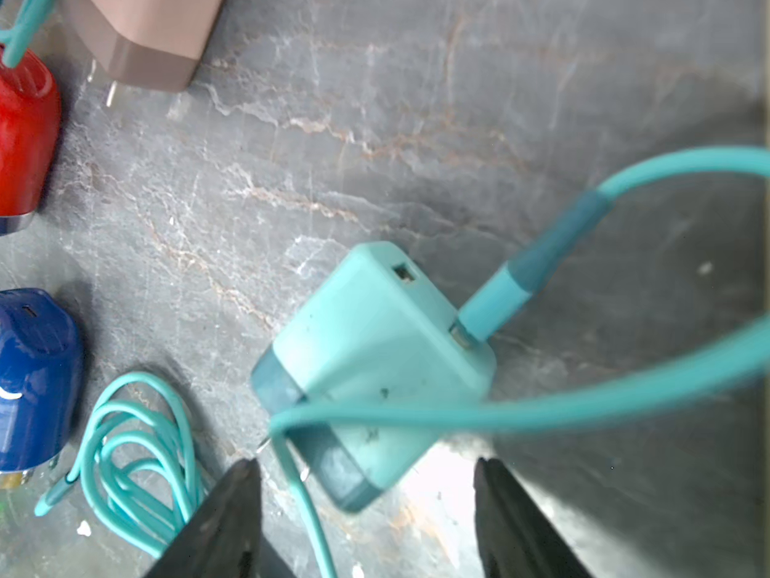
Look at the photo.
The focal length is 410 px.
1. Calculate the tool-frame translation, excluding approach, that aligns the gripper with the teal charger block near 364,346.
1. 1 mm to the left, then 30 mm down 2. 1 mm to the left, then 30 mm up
2.
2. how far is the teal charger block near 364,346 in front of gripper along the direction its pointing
7 mm
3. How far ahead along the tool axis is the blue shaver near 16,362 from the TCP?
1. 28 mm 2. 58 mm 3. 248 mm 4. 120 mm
2.
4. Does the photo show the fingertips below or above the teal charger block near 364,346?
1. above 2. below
2.
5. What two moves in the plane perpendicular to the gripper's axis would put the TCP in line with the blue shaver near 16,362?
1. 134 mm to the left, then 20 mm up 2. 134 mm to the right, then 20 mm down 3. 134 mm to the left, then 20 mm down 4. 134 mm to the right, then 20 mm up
3.
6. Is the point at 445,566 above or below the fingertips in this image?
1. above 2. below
2.
